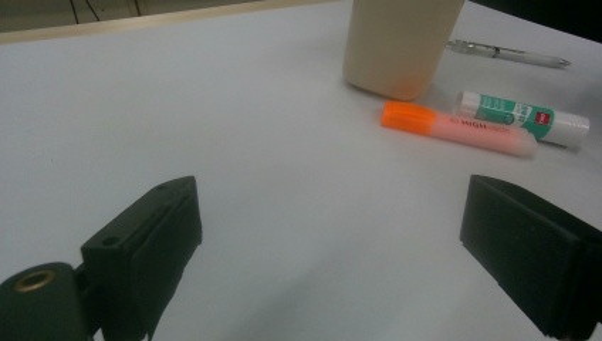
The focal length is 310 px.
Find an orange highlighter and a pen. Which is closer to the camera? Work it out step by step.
Orange highlighter: pixel (411, 117), depth: about 24.7 cm
Pen: pixel (469, 47), depth: about 38.3 cm
Comparison: 24.7 < 38.3
Closer to the camera: orange highlighter
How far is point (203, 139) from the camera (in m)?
0.227
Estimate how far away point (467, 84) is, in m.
0.324
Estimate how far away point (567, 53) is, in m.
0.410
